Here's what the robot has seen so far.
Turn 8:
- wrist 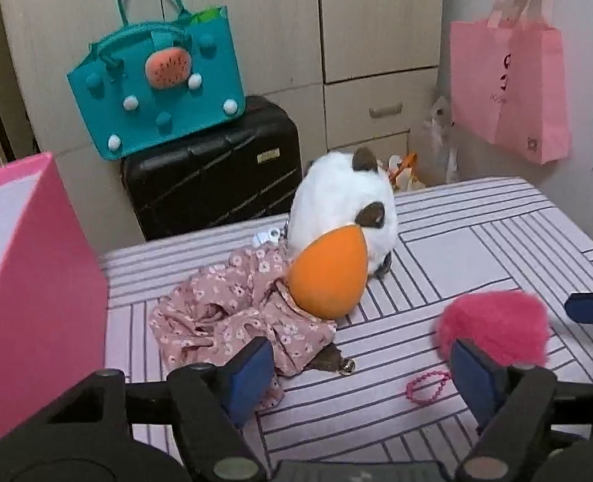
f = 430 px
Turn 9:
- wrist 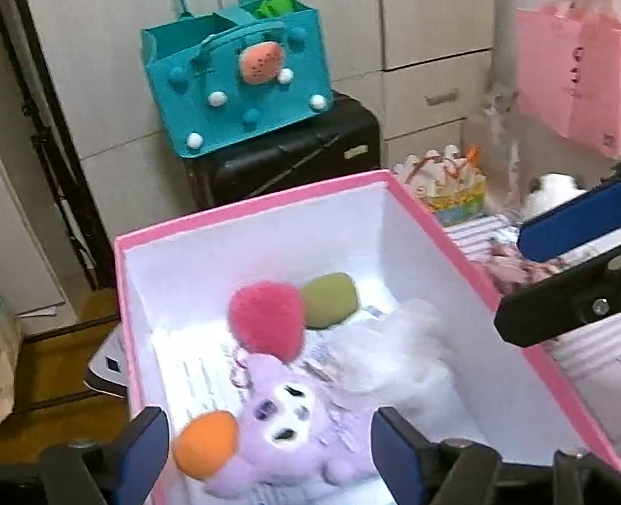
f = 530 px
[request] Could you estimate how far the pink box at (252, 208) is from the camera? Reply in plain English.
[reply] The scene depth at the pink box at (252, 208) is 0.373 m.
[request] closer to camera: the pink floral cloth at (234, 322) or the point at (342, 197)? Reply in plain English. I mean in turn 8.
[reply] Depth-wise, of the pink floral cloth at (234, 322) and the point at (342, 197), the nearer is the pink floral cloth at (234, 322).
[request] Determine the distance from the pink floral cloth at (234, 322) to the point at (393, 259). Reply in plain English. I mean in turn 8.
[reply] The actual distance between the pink floral cloth at (234, 322) and the point at (393, 259) is close to 0.131 m.
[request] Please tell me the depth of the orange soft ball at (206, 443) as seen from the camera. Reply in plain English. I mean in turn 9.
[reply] Looking through the camera, the orange soft ball at (206, 443) is about 0.307 m away.
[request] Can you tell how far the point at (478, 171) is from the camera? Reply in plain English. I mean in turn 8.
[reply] The z-distance from the camera to the point at (478, 171) is 1.018 m.
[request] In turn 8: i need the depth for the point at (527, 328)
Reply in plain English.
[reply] The z-distance from the camera to the point at (527, 328) is 0.186 m.
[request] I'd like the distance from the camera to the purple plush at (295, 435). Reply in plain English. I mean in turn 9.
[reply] The distance between the camera and the purple plush at (295, 435) comes out to 0.308 m.
